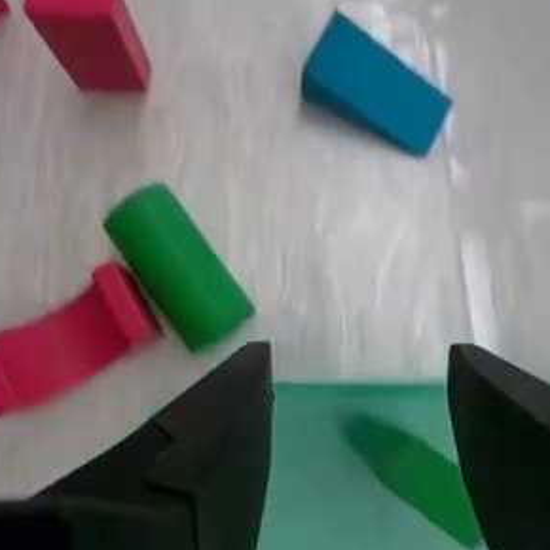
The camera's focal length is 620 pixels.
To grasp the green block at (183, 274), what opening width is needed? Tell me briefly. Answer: For the green block at (183, 274), the width is 0.029 m.
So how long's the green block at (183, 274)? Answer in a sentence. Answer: The overall length of the green block at (183, 274) works out to 0.064 m.
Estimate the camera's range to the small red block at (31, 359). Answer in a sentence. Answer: Relative to the camera, the small red block at (31, 359) sits at a depth of 0.228 m.
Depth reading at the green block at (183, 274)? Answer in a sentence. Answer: The scene depth at the green block at (183, 274) is 0.229 m.
